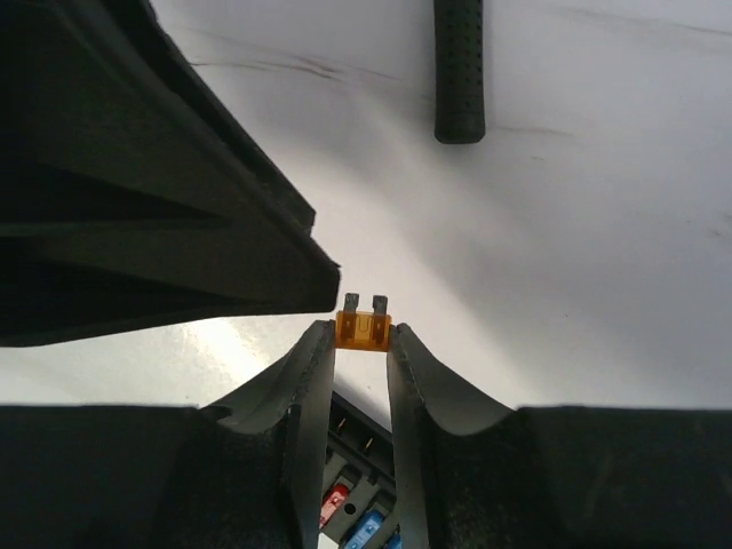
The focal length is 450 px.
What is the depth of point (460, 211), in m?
0.196
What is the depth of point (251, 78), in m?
0.207
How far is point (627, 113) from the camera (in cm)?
18.1
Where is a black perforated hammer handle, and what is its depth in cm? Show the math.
Location: (459, 17)
Edges: (435, 72), (481, 71)
Size in pixels = √((481 − 435)² + (72 − 71)²) = 46 px
Actual size ≈ 1.8 cm
Distance = focal length × actual size / size in pixels = 450 × 1.8 / 46 = 17.6 cm
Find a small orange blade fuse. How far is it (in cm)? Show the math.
Location: (359, 331)
Edges: (336, 321), (390, 324)
Size in pixels = √((390 − 336)² + (324 − 321)²) = 54 px
Actual size ≈ 1.8 cm
Distance = focal length × actual size / size in pixels = 450 × 1.8 / 54 = 15.0 cm
